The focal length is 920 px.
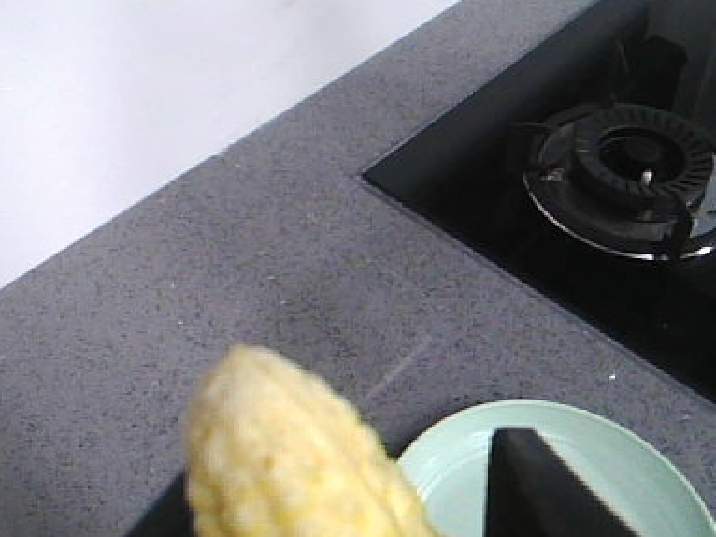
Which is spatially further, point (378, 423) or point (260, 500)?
point (378, 423)

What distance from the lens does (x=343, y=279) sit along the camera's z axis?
678 mm

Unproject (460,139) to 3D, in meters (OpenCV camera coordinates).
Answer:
(0.087, -0.110, 0.782)

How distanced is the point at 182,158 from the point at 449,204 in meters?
0.216

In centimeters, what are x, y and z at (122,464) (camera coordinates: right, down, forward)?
(-14.4, 12.0, 57.0)

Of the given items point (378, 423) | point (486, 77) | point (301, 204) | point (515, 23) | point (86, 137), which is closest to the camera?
point (378, 423)

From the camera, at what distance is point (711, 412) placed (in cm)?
60.9

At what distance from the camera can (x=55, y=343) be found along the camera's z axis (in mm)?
630

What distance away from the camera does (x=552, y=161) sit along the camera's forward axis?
742 millimetres

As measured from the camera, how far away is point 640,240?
695 millimetres

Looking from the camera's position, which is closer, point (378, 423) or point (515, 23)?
point (378, 423)

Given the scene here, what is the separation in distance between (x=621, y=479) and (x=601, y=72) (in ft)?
1.423

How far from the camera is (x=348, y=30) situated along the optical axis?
0.815m

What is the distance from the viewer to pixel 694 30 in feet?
2.973

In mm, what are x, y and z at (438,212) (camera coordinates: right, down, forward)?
(63, -44, 723)

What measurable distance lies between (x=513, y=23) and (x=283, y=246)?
1.224 feet

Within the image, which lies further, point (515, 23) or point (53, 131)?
point (515, 23)

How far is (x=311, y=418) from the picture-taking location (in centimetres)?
9.4

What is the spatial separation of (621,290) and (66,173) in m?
0.406

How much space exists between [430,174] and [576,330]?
0.182 metres

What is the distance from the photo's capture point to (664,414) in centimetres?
60.8

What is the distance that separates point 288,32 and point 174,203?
169 mm

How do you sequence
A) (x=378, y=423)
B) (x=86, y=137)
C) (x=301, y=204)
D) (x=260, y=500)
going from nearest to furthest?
(x=260, y=500) → (x=378, y=423) → (x=86, y=137) → (x=301, y=204)
